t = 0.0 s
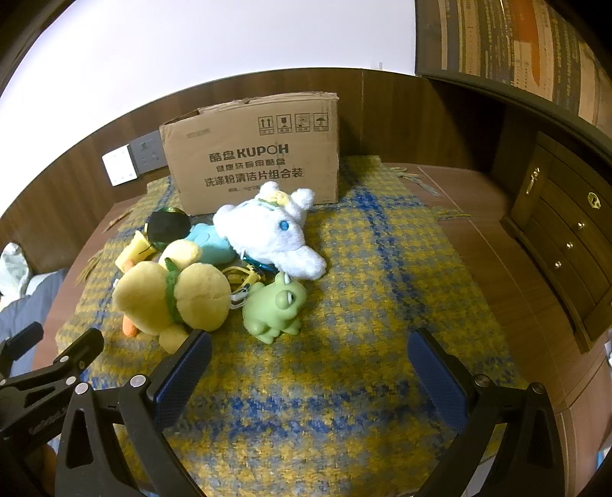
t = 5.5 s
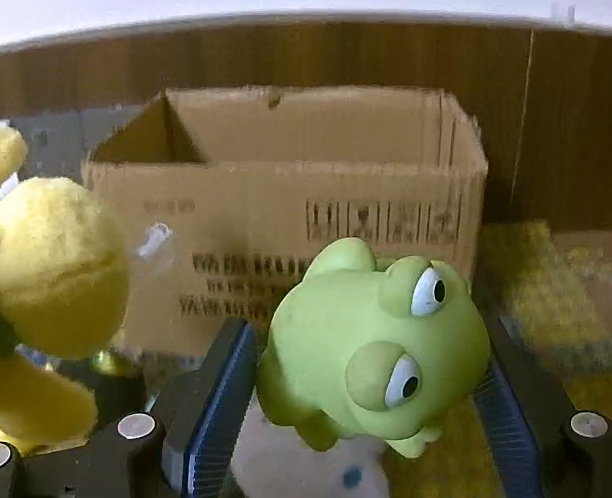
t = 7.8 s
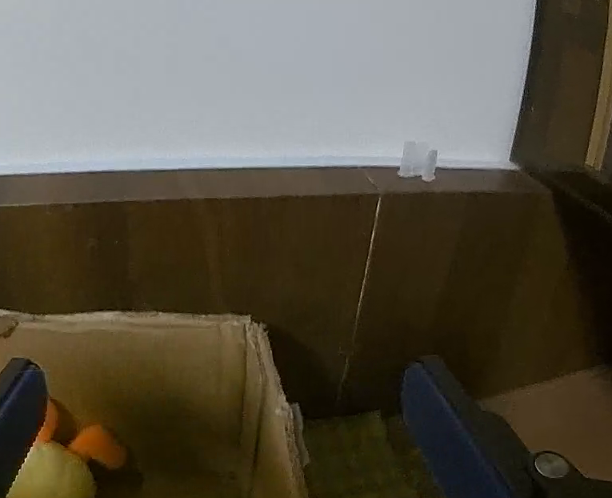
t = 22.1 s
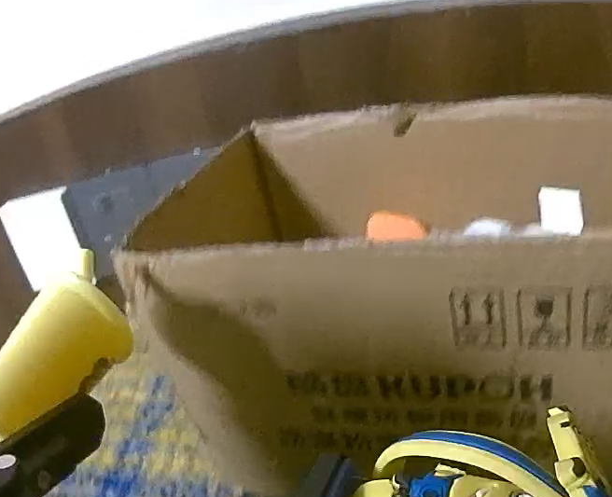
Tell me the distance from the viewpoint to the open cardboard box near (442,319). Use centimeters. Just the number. 18.3
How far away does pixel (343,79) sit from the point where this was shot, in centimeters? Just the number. 33.9
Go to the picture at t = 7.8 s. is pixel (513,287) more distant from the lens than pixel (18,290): yes
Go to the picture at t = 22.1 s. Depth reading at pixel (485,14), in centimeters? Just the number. 29.5
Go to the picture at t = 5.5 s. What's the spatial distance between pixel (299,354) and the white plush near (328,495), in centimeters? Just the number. 13.5
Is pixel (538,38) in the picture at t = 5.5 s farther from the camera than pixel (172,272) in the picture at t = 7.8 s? yes
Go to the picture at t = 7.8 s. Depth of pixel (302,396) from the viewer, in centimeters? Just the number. 36.0
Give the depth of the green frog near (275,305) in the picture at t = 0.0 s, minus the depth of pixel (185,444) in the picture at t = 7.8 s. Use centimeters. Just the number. -11.6
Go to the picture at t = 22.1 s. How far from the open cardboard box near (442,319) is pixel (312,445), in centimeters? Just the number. 9.8
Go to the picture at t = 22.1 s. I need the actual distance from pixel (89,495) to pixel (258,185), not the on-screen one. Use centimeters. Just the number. 21.6
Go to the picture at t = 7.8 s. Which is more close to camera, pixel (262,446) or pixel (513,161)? pixel (262,446)
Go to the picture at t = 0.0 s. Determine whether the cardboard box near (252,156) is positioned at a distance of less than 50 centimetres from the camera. yes
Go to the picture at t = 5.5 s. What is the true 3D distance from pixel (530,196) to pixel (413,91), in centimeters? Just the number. 17.6
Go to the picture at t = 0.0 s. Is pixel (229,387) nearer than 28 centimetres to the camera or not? yes
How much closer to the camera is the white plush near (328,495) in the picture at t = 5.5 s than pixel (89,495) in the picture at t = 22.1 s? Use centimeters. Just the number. 10.9
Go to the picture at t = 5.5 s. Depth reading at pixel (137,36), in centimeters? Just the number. 39.8
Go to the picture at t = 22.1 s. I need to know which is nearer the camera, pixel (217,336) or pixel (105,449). pixel (217,336)
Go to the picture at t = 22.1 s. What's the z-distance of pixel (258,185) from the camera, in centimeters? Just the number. 34.5
